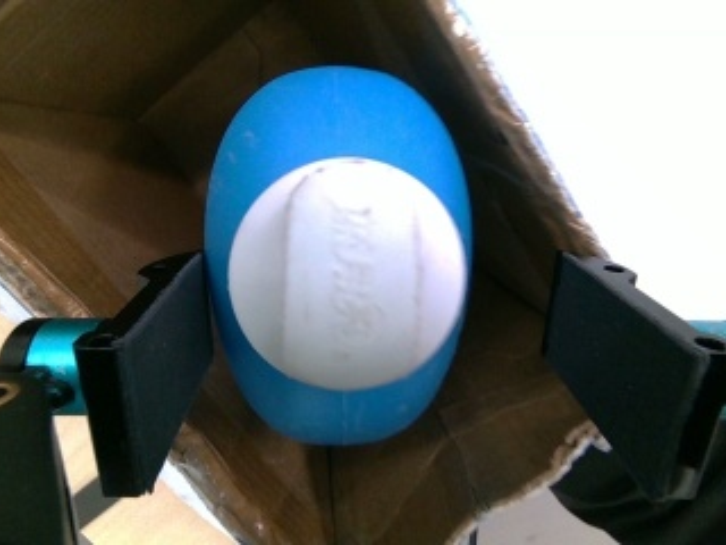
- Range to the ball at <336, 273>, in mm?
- The depth is 77 mm.
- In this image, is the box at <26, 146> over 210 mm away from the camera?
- no
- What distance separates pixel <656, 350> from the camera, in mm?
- Around 74 mm.
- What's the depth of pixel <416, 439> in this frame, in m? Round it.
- 0.16 m, roughly.
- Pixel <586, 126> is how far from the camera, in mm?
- I'd estimate 261 mm.
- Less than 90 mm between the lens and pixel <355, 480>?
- no
